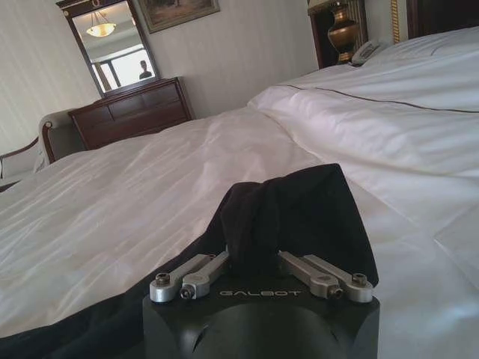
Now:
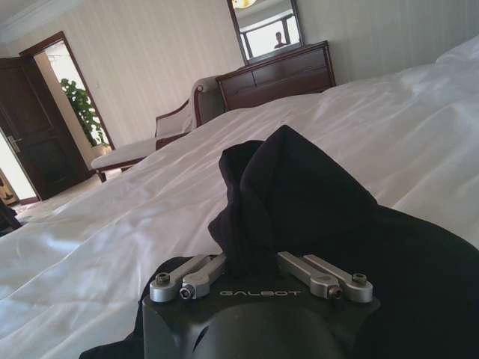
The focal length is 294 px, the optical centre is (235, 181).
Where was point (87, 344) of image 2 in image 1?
out of view
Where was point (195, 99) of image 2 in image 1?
[45, 136]
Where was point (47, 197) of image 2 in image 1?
out of view
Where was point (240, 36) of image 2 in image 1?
[92, 68]
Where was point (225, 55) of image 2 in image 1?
[77, 88]
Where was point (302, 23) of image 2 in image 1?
[155, 58]
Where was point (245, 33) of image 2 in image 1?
[98, 64]
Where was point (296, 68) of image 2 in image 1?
[151, 102]
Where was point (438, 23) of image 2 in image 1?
[267, 64]
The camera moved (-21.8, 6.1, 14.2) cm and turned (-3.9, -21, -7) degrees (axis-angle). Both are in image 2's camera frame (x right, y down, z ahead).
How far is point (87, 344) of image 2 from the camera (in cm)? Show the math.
In image 1: out of view, so can't triangulate
Estimated depth: about 27.2 cm
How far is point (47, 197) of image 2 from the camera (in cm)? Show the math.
In image 1: out of view, so can't triangulate
Estimated depth: about 428.6 cm
